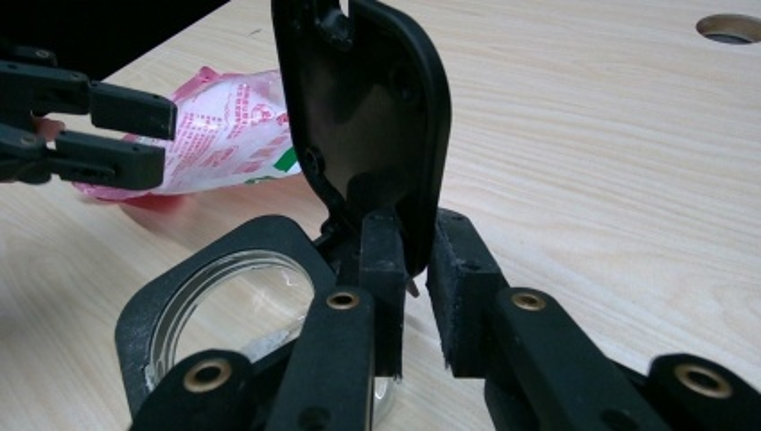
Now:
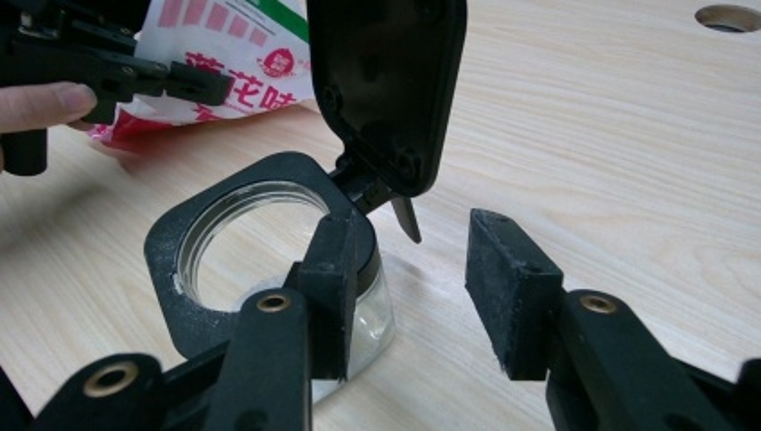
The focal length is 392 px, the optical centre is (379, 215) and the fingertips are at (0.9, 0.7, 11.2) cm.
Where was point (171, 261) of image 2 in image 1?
[142, 351]
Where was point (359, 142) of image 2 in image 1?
[344, 205]
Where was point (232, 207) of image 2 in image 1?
[212, 277]
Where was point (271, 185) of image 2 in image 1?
[253, 255]
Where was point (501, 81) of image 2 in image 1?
[498, 106]
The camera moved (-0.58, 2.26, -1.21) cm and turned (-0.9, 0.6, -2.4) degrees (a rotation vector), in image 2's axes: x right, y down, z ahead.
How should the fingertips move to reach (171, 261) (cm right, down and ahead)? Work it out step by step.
Match in image 1: (142, 351)
Lens distortion: small
Without the rotation = (142, 351) rotated by (0.9, -0.6, 2.4) degrees = (132, 335)
Shift in y = 335 - 261 = 74 px
Pixels from centre = 335 - 215 = 120 px
Depth = (focal length · move down - pixels from centre · move ahead) / shift = (392 · 2.26 - 120 · (-1.21)) / 74 = (885.92 - (-145.2)) / 74 = 1031.12 / 74 = 13.9 cm
Right of the camera = (x - centre x) · depth / focal length = (171 - 379) · 13.9 / 392 = -7.4 cm
Down from the camera = (y - centre y) · depth / focal length = (261 - 215) · 13.9 / 392 = 1.6 cm
Offset = (right, down, depth) - fingertips = (-7.4, 1.6, 13.9) - (0.9, 0.7, 11.2) = (-8.3, 0.9, 2.7) cm
Would closing now pinch that exact spot? no
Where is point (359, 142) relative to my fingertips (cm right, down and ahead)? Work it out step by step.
Match in image 1: (344, 205)
Lens distortion: small
Without the rotation = (344, 205) rotated by (0.9, -0.6, 2.4) degrees = (340, 197)
Shift in y = 197 - 142 = 55 px
Pixels from centre = 197 - 215 = -18 px
Depth = (focal length · move down - pixels from centre · move ahead) / shift = (392 · 2.26 - (-18) · (-1.21)) / 55 = (885.92 - 21.78) / 55 = 864.14 / 55 = 15.7 cm
Right of the camera = (x - centre x) · depth / focal length = (359 - 379) · 15.7 / 392 = -0.8 cm
Down from the camera = (y - centre y) · depth / focal length = (142 - 215) · 15.7 / 392 = -2.9 cm
Offset = (right, down, depth) - fingertips = (-0.8, -2.9, 15.7) - (0.9, 0.7, 11.2) = (-1.7, -3.6, 4.5) cm
Would closing now pinch that exact spot? no
